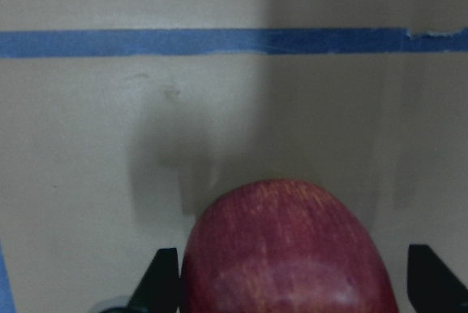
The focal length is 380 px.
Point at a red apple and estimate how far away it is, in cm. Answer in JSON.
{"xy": [276, 247], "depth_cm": 11.1}
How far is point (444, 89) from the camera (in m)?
0.16
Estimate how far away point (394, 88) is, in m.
0.16
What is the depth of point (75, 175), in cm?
15.6
